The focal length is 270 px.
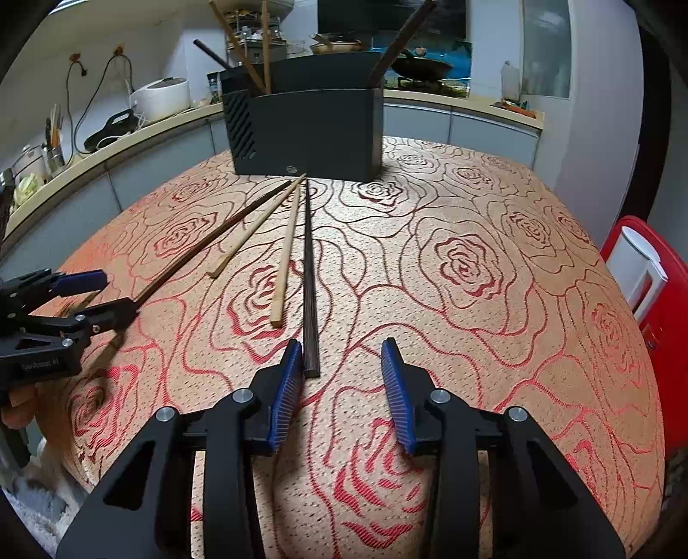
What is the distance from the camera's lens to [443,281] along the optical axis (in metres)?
0.17

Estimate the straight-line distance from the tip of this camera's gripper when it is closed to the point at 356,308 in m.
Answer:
0.03

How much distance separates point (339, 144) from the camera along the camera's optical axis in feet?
0.91

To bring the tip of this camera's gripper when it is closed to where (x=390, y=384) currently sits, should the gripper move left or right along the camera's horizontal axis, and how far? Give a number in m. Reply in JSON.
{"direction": "right", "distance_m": 0.019}

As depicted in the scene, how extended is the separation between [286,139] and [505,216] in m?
0.27

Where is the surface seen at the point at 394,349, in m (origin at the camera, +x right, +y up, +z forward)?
(0.023, -0.030, 0.112)

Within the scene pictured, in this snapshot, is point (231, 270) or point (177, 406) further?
point (231, 270)

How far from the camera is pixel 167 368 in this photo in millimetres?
121

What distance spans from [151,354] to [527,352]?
8.87 inches

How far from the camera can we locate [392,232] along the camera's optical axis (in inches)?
8.49

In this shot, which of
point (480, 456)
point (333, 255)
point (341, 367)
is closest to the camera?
point (480, 456)

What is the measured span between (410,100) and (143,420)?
3.870 ft

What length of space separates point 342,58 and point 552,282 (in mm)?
326

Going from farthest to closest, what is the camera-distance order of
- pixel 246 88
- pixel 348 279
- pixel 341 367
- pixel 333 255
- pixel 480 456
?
1. pixel 246 88
2. pixel 333 255
3. pixel 348 279
4. pixel 341 367
5. pixel 480 456

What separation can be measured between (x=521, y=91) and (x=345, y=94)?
143.7cm

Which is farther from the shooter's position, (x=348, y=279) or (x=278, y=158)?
(x=278, y=158)

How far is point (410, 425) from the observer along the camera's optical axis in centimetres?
6.9

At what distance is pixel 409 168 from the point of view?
13.42 inches

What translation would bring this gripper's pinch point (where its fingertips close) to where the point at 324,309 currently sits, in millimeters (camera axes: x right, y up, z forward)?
(-11, 20, 25)

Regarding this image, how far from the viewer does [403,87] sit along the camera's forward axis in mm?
1051

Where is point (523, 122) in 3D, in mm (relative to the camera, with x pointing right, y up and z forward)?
(719, 634, 718)

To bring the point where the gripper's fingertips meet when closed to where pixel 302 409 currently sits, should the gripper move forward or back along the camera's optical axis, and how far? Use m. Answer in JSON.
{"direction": "back", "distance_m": 0.020}

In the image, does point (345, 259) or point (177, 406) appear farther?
point (345, 259)

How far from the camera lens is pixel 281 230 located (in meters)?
0.22

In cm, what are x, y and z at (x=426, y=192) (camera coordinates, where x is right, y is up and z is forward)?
(9.7, 10.3, 28.1)

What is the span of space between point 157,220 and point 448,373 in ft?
1.10

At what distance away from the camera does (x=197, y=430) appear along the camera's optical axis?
0.215 ft
